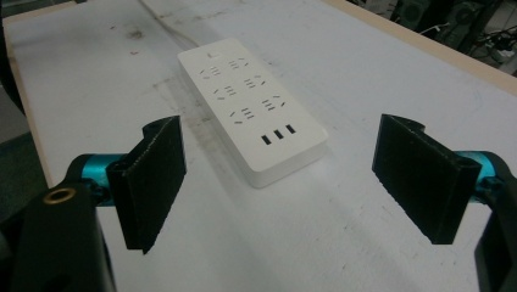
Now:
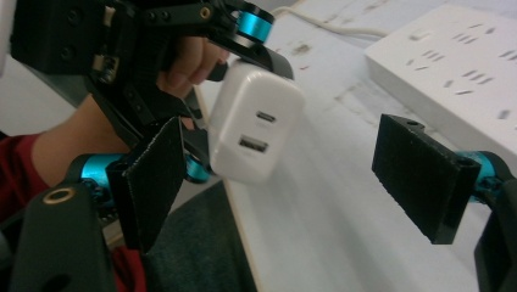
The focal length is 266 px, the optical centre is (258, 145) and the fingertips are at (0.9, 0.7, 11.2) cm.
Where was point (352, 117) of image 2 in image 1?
[162, 102]
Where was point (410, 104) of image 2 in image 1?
[198, 99]
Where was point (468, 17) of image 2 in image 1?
[240, 51]
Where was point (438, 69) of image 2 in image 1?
[214, 81]
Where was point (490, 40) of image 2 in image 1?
[244, 70]
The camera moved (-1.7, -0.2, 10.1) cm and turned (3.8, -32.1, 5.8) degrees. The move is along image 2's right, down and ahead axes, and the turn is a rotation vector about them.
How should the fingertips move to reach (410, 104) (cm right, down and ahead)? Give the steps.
Same point in image 1: (198, 99)
Lens distortion: small
Corrected for the turn = (198, 99) rotated by (-3.8, 32.1, -5.8) degrees = (348, 115)
Shift in x = 348 − 410 = -62 px
Pixels from centre = 348 − 258 = 90 px
Depth = (focal length × move right − pixels from centre × move ahead) / shift = (266 × (-1.7) − 90 × 10.1) / (-62) = (-452.2 − 909) / (-62) = -1361.2 / (-62) = 22.0 cm
Right of the camera ≈ 12.7 cm
Down from the camera ≈ -3.5 cm
Offset = (right, down, depth) − fingertips = (12.7, -3.5, 22.0) − (0.9, 0.7, 11.2) = (11.8, -4.2, 10.8) cm
Is that point where the fingertips would close? no
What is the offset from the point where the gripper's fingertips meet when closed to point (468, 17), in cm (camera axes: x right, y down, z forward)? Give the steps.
Same point in image 1: (240, 51)
Lens distortion: small
Corrected for the turn = (240, 51) rotated by (-3.8, 32.1, -5.8) degrees = (389, 55)
Shift in x = 389 − 468 = -79 px
Pixels from centre = 389 − 258 = 131 px
Depth = (focal length × move right − pixels from centre × move ahead) / shift = (266 × (-1.7) − 131 × 10.1) / (-79) = (-452.2 − 1323.1) / (-79) = -1775.3 / (-79) = 22.5 cm
Right of the camera ≈ 18.0 cm
Down from the camera ≈ -10.9 cm
Offset = (right, down, depth) − fingertips = (18.0, -10.9, 22.5) − (0.9, 0.7, 11.2) = (17.1, -11.6, 11.3) cm
Is that point where the fingertips would close? no
